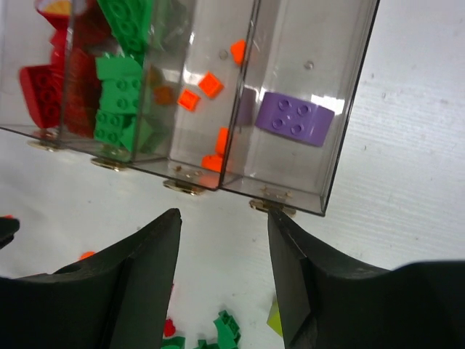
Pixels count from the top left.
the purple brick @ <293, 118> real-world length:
60 millimetres
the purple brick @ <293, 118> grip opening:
32 millimetres
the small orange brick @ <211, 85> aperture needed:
19 millimetres
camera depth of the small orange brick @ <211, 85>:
257 millimetres
